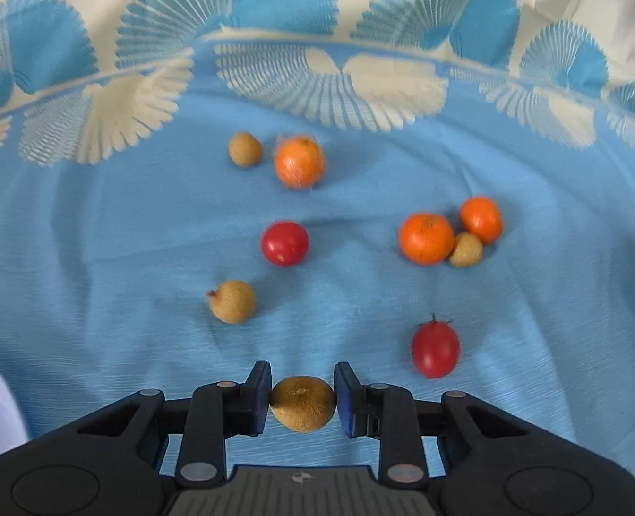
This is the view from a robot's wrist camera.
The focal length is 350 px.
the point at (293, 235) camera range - 21.8 centimeters
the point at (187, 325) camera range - 20.0 centimeters
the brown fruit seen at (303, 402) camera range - 12.7 centimeters
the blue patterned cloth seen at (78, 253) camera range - 22.3 centimeters
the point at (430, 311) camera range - 21.8 centimeters
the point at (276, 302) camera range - 21.4 centimeters
